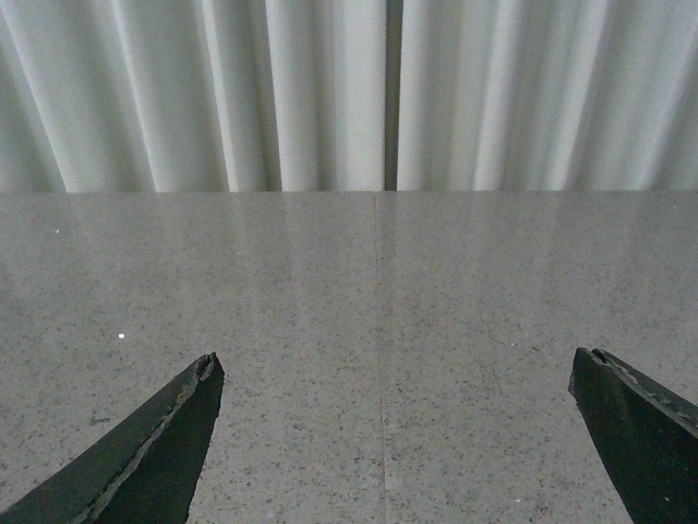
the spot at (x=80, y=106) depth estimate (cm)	62.5
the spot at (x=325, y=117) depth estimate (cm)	64.6
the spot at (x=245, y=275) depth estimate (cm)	44.6
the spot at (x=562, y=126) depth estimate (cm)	62.5
